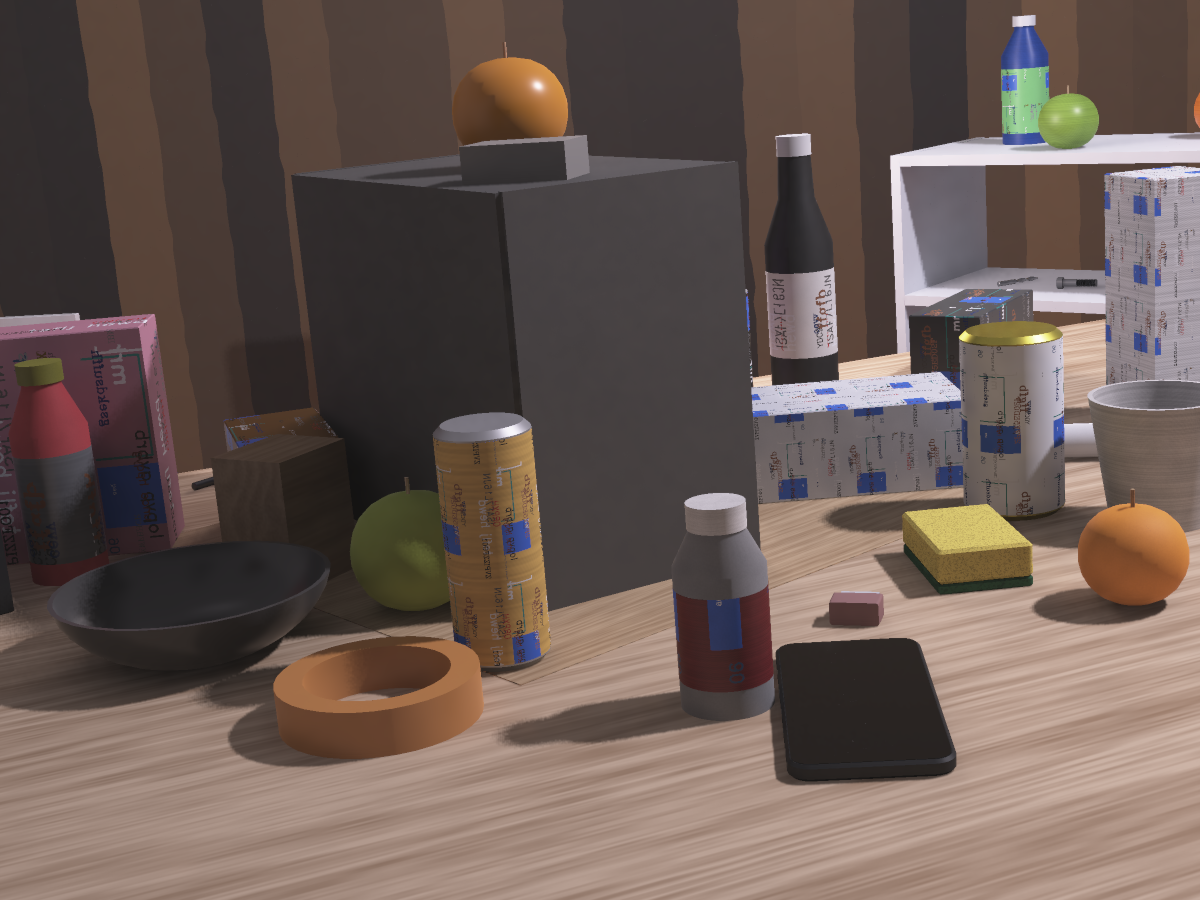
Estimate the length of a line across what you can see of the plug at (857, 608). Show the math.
Physical size ≈ 3.0 cm
Edge pixels: (829, 608), (883, 608)
Size in pixels = 883 - 829 = 54 px
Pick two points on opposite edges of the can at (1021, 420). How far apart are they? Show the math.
Physical size ≈ 6.5 cm
Edge pixels: (961, 422), (1063, 419)
Size in pixels = sqrt((1063 - 961)^2 + (422 - 419)^2) = 102 px
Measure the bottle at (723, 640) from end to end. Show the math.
Physical size ≈ 11.2 cm
Edge pixels: (714, 493), (729, 720)
Size in pixels = sqrt((729 - 714)^2 + (720 - 493)^2) = 227 px
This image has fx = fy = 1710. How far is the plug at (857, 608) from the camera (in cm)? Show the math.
Depth = focal length * physical size / size in pixels = 1710 * 3.0 / 54 = 95.0 cm
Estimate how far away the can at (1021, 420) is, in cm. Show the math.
Depth = focal length * physical size / size in pixels = 1710 * 6.5 / 102 = 109.0 cm
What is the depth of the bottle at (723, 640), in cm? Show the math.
Depth = focal length * physical size / size in pixels = 1710 * 11.2 / 227 = 84.4 cm
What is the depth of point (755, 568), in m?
0.83
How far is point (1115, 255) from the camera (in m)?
1.32
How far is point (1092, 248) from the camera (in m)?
4.09
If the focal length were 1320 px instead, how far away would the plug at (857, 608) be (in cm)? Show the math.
Depth = focal length * physical size / size in pixels = 1320 * 3.0 / 54 = 73.3 cm
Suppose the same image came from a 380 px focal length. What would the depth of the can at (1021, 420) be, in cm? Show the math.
Depth = focal length * physical size / size in pixels = 380 * 6.5 / 102 = 24.2 cm
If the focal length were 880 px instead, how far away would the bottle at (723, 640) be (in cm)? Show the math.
Depth = focal length * physical size / size in pixels = 880 * 11.2 / 227 = 43.4 cm
